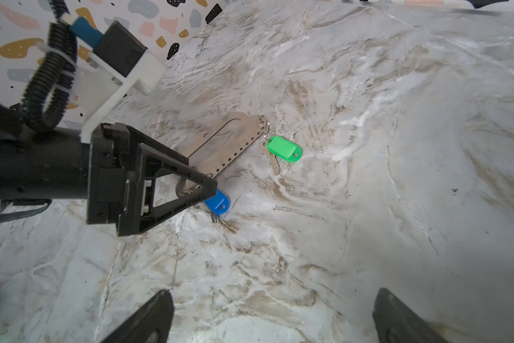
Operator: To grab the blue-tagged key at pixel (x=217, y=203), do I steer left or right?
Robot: left
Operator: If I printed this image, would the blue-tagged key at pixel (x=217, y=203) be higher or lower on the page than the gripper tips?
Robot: higher
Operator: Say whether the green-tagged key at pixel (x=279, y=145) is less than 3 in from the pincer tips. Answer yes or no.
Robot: no
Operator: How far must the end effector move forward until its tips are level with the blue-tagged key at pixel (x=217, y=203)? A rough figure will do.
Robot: about 14 cm
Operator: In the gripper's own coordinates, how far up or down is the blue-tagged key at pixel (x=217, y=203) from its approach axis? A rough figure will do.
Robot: down 4 cm
